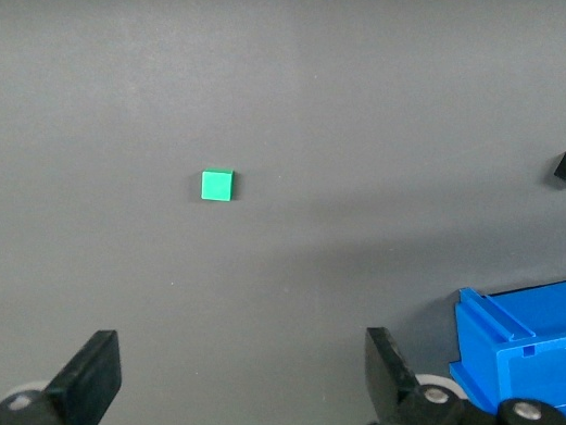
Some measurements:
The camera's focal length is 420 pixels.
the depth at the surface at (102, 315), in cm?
Approx. 59.7 cm

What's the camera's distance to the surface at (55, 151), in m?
Approx. 0.537 m

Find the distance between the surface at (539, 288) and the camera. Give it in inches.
Approx. 23.8 in

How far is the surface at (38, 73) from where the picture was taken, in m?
Approx. 0.513 m

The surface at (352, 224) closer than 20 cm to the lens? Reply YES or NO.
NO

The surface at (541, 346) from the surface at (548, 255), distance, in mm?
Approx. 186 mm

